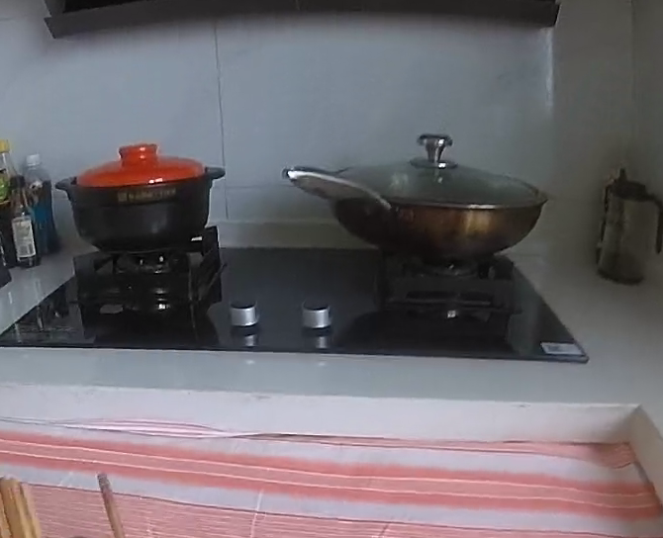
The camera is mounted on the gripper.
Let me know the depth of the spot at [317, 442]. ~61.0cm
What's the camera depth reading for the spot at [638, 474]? ~56.3cm
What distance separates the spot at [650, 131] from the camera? ~98.7cm
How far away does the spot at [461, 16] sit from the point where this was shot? ~104.0cm
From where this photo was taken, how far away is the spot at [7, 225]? ~102.6cm
